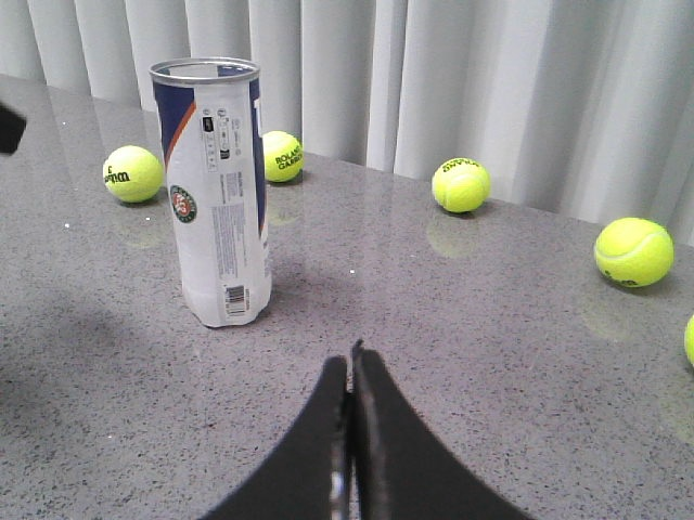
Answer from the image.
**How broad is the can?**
That'd be about 71 millimeters.

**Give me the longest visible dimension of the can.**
About 212 millimeters.

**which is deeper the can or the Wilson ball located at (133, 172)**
Farther: the Wilson ball

